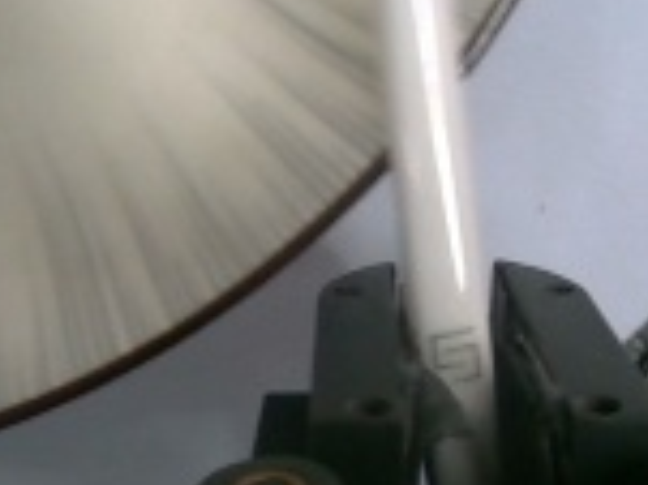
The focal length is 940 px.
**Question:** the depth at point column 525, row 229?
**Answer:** 0.122 m.

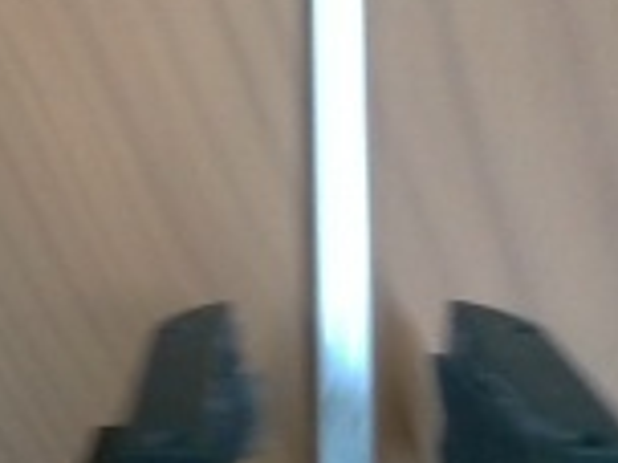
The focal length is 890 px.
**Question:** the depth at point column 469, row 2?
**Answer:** 0.125 m.

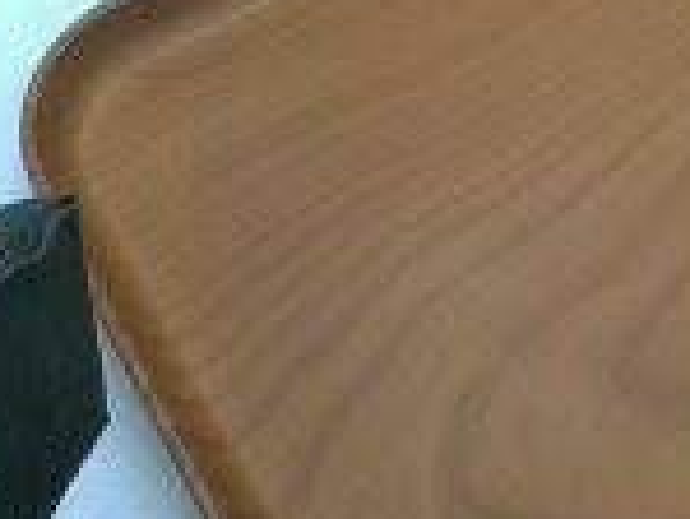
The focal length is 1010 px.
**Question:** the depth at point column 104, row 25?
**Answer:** 0.215 m.

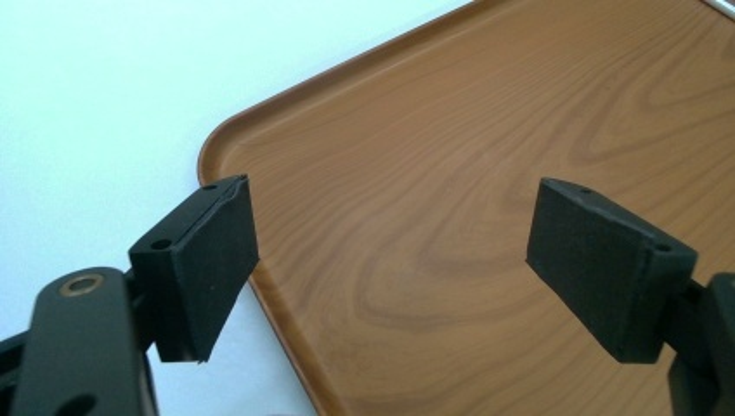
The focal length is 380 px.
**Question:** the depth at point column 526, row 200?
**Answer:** 0.197 m.

